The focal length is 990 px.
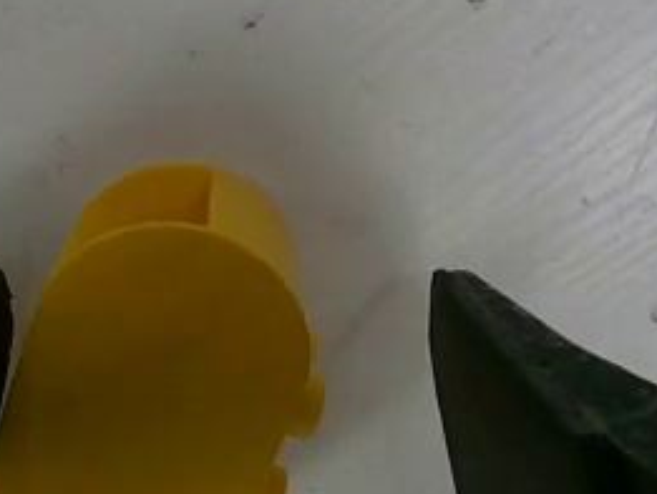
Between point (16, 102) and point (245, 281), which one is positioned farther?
point (16, 102)

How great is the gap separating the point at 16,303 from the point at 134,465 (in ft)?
0.14

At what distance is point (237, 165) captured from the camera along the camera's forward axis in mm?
157

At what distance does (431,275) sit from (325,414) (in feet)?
0.10

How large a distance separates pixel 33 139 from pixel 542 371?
9.0 centimetres

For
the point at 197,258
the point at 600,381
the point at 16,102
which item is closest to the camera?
the point at 600,381

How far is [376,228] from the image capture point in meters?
0.16

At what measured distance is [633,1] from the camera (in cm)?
15.4

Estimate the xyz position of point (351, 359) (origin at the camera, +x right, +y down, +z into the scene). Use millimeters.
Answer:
(4, 19, 170)

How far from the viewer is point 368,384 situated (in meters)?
0.17

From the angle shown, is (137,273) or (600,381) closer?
(600,381)

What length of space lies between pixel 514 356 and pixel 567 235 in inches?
2.50

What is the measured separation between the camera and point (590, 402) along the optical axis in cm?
9.5

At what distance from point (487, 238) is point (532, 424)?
2.83 inches

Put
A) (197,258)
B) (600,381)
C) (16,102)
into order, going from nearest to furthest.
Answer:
(600,381) → (197,258) → (16,102)

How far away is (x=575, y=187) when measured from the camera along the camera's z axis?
0.16 m

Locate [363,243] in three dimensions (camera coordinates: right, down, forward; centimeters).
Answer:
(0.6, -0.1, 16.4)

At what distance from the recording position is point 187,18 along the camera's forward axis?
0.489 ft

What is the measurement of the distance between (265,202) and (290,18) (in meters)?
0.03

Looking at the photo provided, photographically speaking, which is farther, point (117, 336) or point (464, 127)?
point (464, 127)

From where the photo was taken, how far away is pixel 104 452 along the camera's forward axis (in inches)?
5.32

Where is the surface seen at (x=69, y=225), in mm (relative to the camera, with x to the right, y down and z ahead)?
(-42, -4, 158)

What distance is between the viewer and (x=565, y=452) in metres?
0.09
